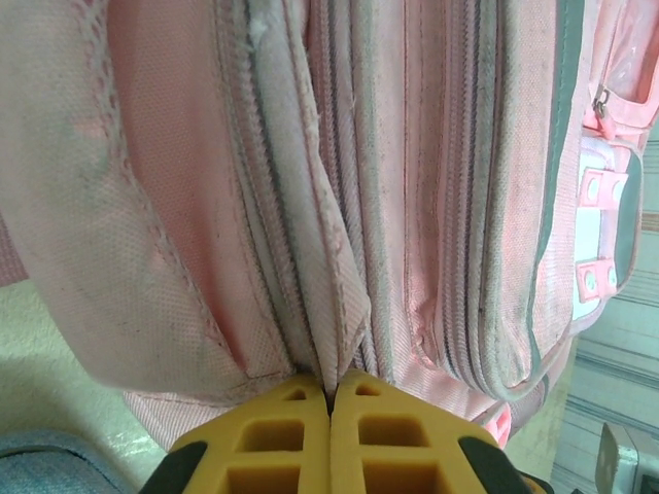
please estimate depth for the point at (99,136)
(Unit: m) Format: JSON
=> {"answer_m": 0.067}
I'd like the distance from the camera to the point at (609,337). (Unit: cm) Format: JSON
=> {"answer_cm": 60.9}
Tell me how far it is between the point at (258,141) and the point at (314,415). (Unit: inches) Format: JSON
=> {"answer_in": 2.0}
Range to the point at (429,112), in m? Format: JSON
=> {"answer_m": 0.104}
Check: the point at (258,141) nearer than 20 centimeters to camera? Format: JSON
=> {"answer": true}
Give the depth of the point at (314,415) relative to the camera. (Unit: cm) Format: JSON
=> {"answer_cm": 7.1}
